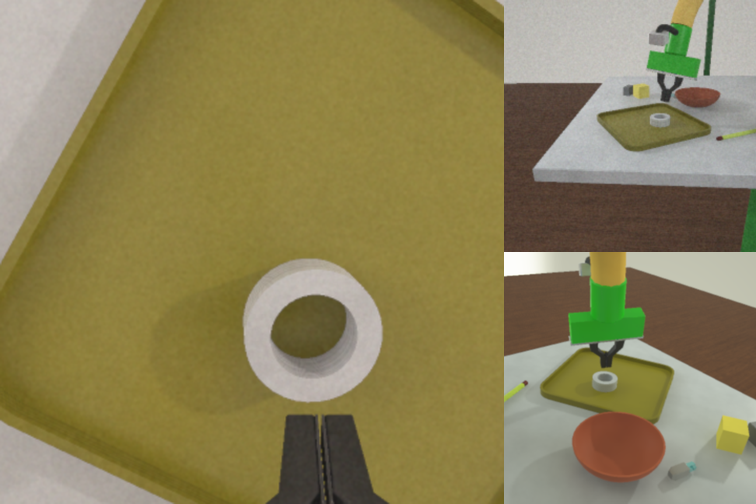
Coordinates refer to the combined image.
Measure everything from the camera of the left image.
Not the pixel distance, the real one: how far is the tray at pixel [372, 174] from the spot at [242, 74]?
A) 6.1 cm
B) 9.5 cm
A)

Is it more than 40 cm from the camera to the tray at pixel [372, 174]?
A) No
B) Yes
A)

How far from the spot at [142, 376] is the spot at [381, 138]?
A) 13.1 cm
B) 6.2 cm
A)

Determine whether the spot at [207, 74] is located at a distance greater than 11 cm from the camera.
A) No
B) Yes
B)

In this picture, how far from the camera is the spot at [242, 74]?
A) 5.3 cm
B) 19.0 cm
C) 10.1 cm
B)

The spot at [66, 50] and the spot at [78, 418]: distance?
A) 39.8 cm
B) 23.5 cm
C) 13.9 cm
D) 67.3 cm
C)

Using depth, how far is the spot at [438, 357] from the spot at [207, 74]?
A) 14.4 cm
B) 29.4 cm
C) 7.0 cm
A)

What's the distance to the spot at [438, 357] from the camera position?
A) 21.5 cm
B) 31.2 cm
A)

